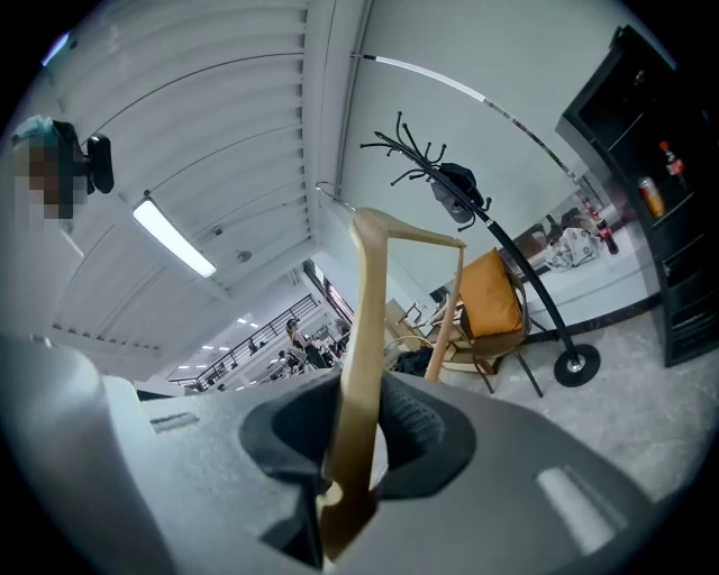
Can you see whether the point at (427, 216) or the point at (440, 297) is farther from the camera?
point at (440, 297)
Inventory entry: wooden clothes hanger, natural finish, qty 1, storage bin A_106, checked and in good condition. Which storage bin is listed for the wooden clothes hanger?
Bin A_106
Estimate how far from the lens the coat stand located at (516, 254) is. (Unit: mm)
596
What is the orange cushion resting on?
The orange cushion is resting on a chair.
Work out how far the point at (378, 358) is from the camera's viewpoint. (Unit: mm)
97
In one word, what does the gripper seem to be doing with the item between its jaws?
Holding
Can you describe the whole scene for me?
A wide, fisheye view shows a gripper up close in a large indoor space with pale walls and a ribbed white ceiling. Beyond it are furniture, a dark shelving unit with drinks on it, and a railing in the distance. Part of a person, with the face blurred out, appears at the left edge.
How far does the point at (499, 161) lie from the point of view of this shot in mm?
719
